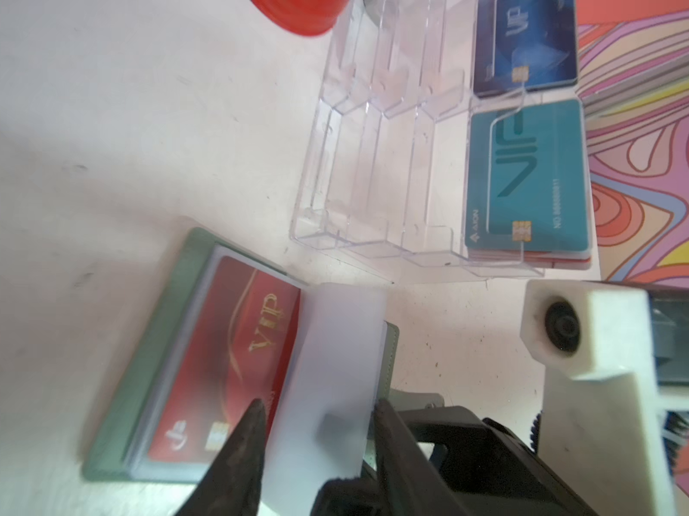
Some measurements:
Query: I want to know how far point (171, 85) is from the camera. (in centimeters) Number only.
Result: 14
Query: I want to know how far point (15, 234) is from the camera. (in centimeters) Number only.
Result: 10
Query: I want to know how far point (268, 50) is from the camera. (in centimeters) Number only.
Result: 18
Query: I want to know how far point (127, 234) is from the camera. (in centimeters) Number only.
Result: 12
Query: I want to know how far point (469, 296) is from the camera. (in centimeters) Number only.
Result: 30
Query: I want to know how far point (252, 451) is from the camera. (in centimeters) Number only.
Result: 7
